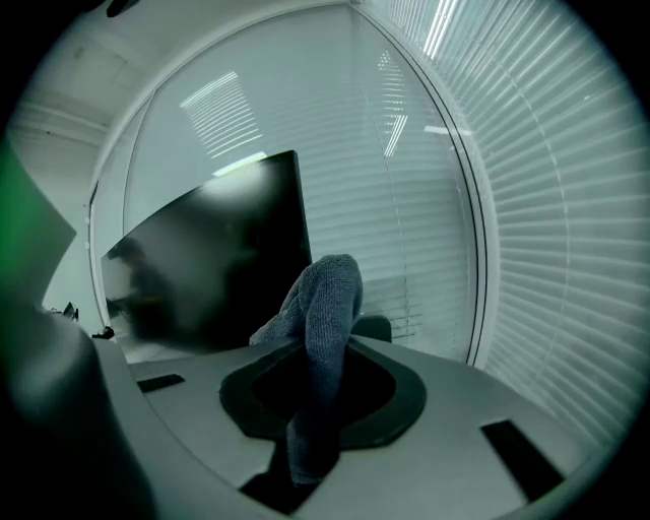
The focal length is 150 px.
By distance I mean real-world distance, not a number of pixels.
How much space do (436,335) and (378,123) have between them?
49.6 cm

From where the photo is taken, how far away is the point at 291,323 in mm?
102

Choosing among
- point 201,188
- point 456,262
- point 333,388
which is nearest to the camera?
point 333,388

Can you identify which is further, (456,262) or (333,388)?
(456,262)

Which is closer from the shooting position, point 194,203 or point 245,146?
point 194,203

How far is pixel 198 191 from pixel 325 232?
220 millimetres

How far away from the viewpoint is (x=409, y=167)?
0.859ft

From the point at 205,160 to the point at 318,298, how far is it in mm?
500

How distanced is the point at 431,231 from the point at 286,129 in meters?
0.39

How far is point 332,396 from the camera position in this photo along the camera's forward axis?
0.08 metres

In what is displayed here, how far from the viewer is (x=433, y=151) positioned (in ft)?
0.82

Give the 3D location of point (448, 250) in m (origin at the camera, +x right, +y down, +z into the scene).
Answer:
(0.252, -0.017, 0.268)

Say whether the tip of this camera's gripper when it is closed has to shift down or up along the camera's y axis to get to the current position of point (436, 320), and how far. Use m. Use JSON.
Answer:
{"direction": "down", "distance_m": 0.087}

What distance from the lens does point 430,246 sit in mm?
274

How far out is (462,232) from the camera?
10.14 inches

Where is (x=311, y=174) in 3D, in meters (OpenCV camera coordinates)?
(-0.031, -0.172, 0.290)

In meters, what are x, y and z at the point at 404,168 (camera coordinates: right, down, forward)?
(0.157, -0.182, 0.264)

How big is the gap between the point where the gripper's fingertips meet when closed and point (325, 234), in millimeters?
218

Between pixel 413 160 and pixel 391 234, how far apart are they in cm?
16.3

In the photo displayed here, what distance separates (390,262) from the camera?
0.950 ft

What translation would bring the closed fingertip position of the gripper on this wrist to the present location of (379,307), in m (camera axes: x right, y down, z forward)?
(0.117, 0.049, 0.196)

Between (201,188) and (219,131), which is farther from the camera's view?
(219,131)

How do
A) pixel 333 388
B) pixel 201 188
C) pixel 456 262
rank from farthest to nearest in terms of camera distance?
pixel 456 262
pixel 201 188
pixel 333 388

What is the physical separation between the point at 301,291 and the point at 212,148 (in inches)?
19.34

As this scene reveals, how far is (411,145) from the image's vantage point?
255mm

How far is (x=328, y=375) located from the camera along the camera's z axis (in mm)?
81

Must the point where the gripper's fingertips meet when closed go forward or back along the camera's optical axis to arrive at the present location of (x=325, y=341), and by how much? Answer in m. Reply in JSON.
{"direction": "back", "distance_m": 0.022}
